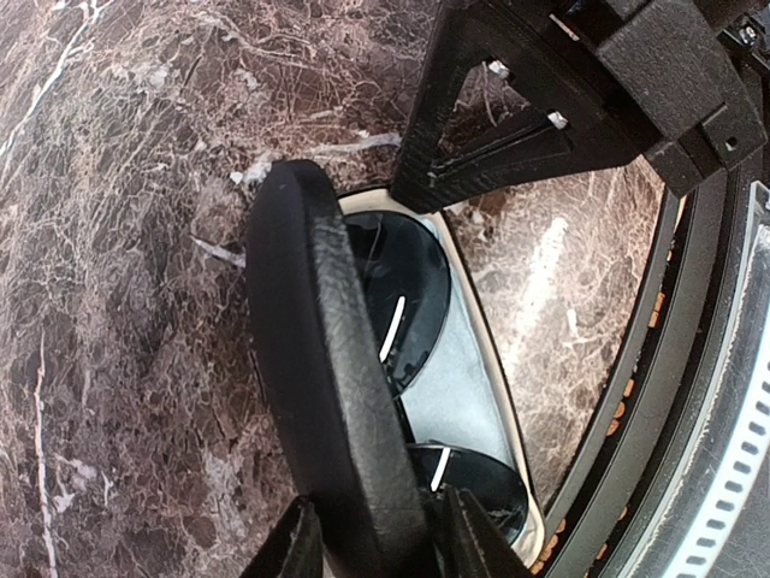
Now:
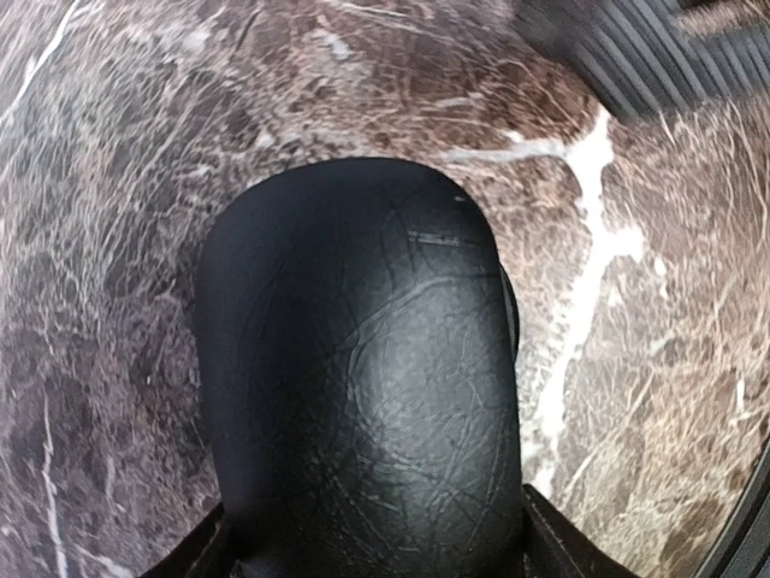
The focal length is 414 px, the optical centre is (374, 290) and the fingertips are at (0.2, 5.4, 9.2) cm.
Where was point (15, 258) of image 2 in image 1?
[25, 232]
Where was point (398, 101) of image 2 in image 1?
[286, 116]
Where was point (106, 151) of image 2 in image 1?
[96, 154]
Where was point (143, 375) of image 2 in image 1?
[115, 305]
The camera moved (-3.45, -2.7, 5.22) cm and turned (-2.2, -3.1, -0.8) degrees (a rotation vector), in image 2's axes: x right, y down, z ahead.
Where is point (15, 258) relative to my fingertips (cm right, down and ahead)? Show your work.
Same point in image 1: (25, 232)
Lens distortion: too large to triangulate
Depth: about 11.7 cm
Right of the camera: about -13.9 cm
Down from the camera: about -1.2 cm
Offset = (right, down, depth) - fingertips = (-13.9, -1.2, 11.7) - (0.2, 5.4, 9.2) = (-14.1, -6.6, 2.5) cm
Between the fingers? no
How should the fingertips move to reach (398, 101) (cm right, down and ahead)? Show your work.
Same point in image 1: (286, 116)
Lens distortion: too large to triangulate
Depth: about 10.9 cm
Right of the camera: about 0.7 cm
Down from the camera: about -5.4 cm
Offset = (right, down, depth) - fingertips = (0.7, -5.4, 10.9) - (0.2, 5.4, 9.2) = (0.5, -10.8, 1.7) cm
Between the fingers? no
